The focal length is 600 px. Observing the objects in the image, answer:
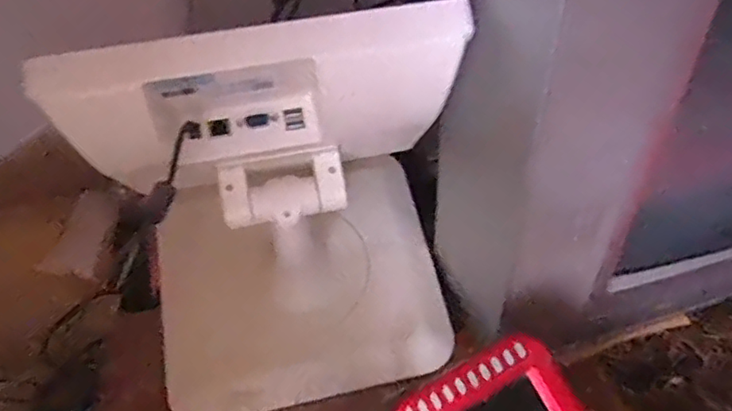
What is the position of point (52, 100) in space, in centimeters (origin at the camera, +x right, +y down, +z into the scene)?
(-18.5, -6.2, 35.4)

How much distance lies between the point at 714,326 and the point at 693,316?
0.074 feet

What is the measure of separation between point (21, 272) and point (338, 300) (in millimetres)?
467

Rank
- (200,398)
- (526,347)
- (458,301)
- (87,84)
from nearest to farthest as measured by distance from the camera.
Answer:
(87,84), (526,347), (200,398), (458,301)

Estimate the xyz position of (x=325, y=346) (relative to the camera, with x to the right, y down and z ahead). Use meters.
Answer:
(-0.040, 0.137, 0.601)

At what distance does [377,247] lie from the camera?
644 millimetres

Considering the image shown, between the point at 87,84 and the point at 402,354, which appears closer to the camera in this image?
the point at 87,84

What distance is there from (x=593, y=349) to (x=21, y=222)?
2.357 ft

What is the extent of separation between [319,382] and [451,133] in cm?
27.2

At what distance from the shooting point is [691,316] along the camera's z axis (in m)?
0.635

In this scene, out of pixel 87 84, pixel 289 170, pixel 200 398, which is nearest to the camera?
pixel 87 84

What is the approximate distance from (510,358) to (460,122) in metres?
0.242

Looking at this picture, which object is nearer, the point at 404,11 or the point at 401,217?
the point at 404,11

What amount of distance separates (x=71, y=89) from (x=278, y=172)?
0.568 feet

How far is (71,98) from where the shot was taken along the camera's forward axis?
35.6 centimetres

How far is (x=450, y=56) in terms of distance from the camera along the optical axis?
394mm

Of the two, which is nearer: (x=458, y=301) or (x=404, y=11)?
(x=404, y=11)

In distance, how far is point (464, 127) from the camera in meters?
0.579

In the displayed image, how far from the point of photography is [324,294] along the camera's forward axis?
618mm

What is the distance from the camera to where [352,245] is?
0.641m

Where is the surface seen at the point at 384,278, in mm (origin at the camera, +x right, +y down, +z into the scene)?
(19, 75, 633)

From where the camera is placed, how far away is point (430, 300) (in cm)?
62.7

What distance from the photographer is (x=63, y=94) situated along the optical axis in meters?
0.353
